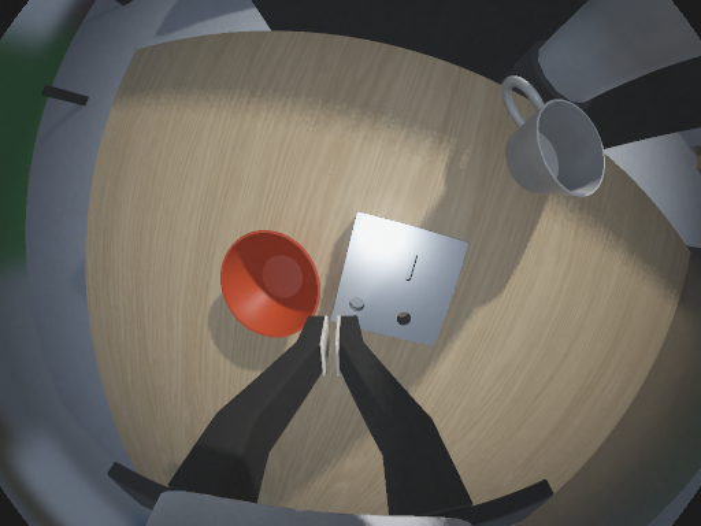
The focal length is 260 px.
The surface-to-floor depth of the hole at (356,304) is 10 mm.
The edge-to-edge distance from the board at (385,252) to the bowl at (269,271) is 18 mm.
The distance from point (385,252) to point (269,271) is 111 mm.
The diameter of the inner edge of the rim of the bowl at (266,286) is 87 mm.
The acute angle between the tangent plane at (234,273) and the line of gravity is 31°.
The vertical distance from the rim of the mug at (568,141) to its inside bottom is 62 mm.
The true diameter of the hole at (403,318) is 12 mm.
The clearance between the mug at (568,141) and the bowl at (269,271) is 187 mm.
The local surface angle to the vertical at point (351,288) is 90°.
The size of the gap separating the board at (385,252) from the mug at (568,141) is 79 mm.
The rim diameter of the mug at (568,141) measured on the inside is 75 mm.
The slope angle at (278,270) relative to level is 0°.
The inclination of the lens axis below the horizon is 79°.
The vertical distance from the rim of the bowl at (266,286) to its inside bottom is 36 mm.
